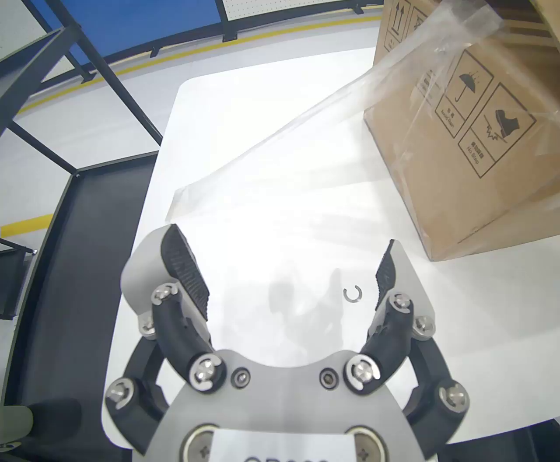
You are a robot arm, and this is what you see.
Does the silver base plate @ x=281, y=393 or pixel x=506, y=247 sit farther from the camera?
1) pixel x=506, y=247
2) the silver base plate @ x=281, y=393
1) pixel x=506, y=247
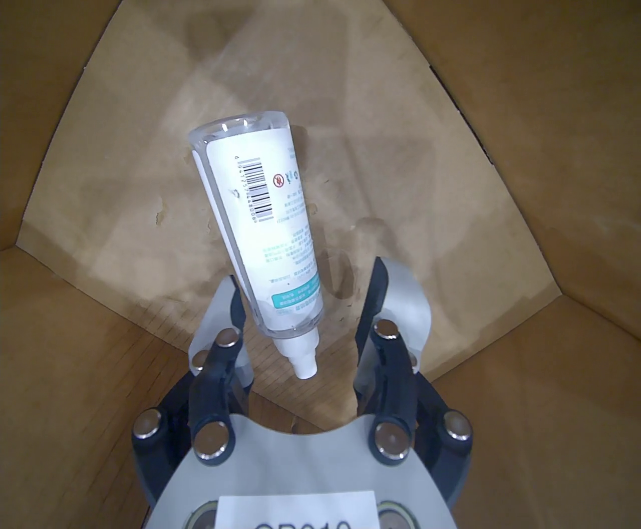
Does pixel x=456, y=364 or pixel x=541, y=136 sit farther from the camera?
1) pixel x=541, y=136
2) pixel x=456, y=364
2) pixel x=456, y=364
